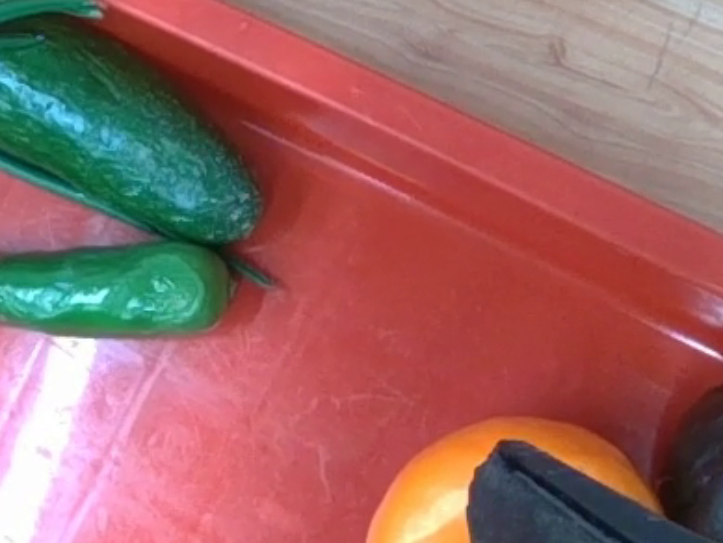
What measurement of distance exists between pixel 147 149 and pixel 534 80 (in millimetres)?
122

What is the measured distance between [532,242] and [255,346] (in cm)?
9.3

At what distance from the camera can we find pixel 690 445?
0.345m

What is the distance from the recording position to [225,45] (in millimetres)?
323

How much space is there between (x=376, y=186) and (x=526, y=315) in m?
0.061

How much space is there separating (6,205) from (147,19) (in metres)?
0.112

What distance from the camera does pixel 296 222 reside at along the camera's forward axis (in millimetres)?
394

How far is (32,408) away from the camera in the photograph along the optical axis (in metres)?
0.403

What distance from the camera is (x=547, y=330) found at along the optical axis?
38.2 cm

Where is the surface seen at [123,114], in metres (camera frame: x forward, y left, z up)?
(0.362, 0.073, 0.048)

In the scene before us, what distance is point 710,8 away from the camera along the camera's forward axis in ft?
1.266

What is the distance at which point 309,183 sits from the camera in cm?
39.4

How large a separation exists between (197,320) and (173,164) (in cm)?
4.9

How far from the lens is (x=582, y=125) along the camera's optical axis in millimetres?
389

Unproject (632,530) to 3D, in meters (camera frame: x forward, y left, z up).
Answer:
(0.114, -0.024, -0.024)

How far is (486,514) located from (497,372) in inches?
9.34

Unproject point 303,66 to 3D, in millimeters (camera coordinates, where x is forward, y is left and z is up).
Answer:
(321, 16, 54)

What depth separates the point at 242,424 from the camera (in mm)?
393
